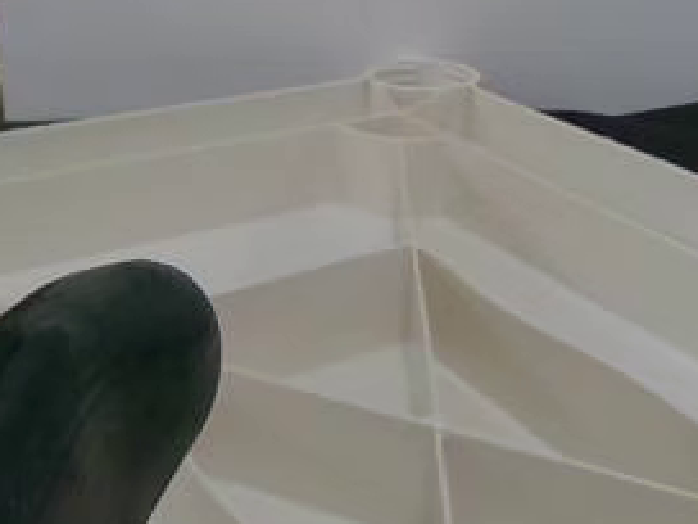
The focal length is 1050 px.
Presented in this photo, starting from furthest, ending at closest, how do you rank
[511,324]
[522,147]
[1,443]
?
1. [522,147]
2. [511,324]
3. [1,443]

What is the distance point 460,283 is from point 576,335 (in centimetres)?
4.3

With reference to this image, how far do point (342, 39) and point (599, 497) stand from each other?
375 mm

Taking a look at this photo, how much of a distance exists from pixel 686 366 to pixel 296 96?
244 millimetres

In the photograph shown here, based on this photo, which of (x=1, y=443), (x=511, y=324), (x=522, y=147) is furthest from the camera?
(x=522, y=147)

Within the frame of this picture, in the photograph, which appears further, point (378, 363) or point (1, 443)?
point (378, 363)

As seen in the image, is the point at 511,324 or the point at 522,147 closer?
the point at 511,324

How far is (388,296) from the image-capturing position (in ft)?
1.13

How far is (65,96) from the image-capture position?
54.7cm

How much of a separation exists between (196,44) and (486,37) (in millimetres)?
160

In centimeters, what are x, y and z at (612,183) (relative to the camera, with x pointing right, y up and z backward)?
(10.1, 3.0, -39.8)

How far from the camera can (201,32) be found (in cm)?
54.6

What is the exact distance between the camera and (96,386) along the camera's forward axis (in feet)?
0.25

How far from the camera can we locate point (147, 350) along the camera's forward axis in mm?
85

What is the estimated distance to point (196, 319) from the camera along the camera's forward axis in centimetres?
9.7

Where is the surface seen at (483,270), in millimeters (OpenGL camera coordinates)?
(50, -3, -384)

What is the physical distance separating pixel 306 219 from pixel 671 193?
0.473ft

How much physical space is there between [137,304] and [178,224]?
344 mm

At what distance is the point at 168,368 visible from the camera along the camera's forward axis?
8.9 centimetres

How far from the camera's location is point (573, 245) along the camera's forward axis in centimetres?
39.2

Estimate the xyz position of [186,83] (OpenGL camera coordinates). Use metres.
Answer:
(-0.084, 0.093, -0.555)

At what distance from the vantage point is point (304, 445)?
0.26 metres
